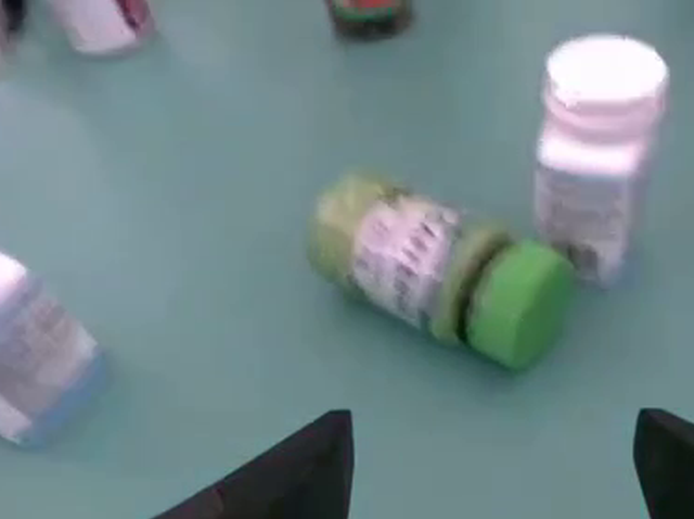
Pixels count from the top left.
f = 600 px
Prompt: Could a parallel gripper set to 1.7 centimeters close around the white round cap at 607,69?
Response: no

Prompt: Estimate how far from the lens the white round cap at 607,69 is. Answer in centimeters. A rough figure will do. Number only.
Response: 20

